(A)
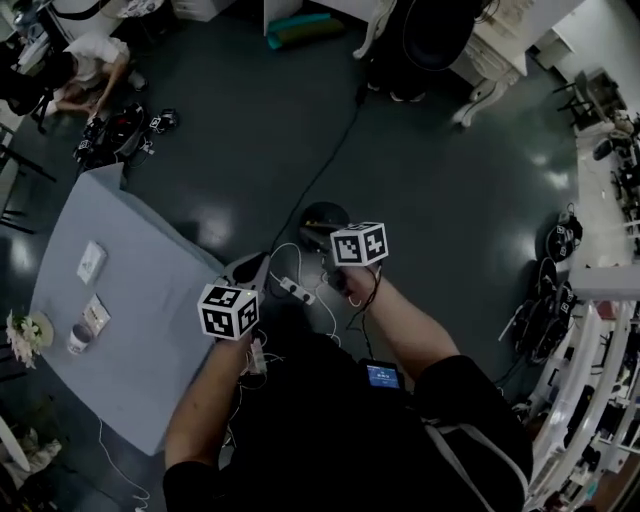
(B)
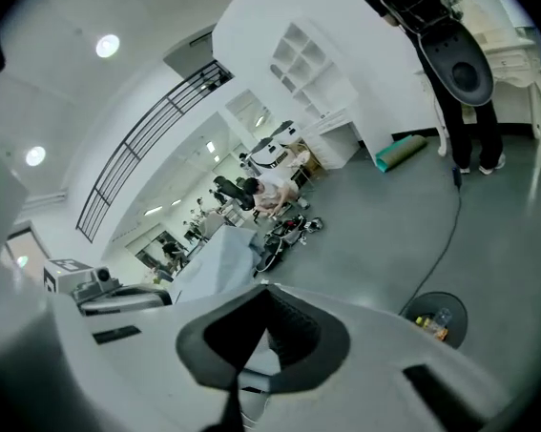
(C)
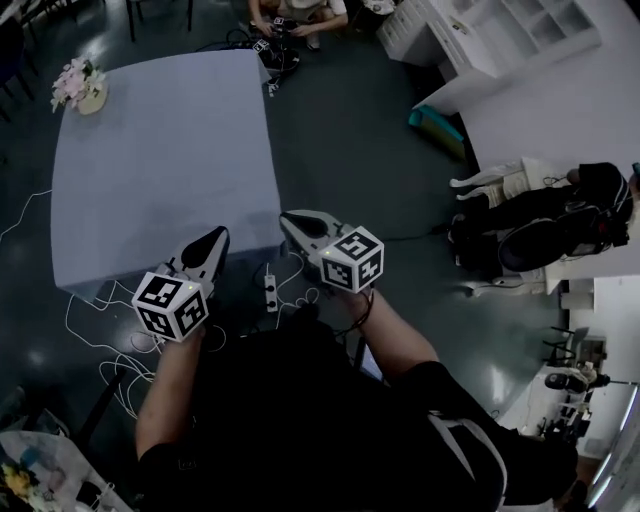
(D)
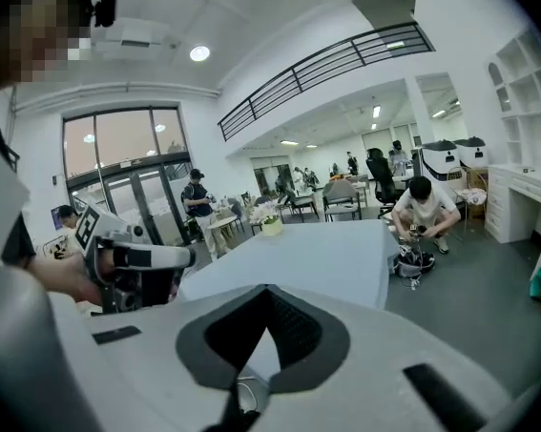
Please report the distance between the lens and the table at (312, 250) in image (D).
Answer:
0.55m.
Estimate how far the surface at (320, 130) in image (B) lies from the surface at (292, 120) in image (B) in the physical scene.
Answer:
1.27m.
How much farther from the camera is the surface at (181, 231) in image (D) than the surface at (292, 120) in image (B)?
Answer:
1.19m.
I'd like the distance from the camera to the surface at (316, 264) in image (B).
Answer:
1.14m.
